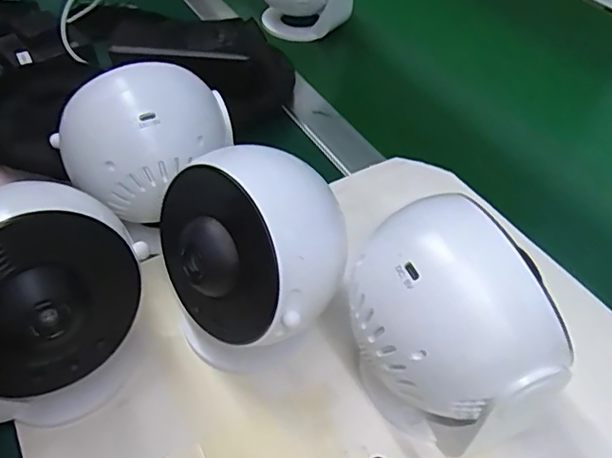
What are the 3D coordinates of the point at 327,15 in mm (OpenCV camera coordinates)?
(23, -228, 593)

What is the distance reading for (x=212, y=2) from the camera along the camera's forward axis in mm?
764

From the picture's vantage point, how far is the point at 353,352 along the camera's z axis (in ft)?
1.136

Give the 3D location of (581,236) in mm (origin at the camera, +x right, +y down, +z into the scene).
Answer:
(667, 16, 1429)

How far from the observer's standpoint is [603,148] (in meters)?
1.338

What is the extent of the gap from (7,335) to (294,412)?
15.7 cm

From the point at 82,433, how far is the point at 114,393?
0.087ft

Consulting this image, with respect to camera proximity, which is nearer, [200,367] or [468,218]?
[468,218]

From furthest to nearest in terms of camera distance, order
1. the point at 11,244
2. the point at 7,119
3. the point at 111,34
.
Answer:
the point at 111,34
the point at 7,119
the point at 11,244

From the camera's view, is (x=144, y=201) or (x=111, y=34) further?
(x=111, y=34)

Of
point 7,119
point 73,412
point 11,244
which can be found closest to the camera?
point 11,244

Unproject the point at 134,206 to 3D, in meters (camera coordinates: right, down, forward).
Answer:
(-0.107, -0.014, 0.346)

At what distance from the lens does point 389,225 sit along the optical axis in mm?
291

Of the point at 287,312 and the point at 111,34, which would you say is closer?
the point at 287,312

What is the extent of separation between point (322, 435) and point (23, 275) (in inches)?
6.96

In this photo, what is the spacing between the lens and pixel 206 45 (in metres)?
0.479

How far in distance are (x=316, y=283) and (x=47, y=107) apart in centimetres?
31.4

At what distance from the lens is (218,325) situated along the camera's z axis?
30.5cm

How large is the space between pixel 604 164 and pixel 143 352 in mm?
1297

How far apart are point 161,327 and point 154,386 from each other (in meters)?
0.036

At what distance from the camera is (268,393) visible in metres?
0.332

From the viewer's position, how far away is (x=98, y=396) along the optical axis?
1.063ft

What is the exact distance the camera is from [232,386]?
335mm
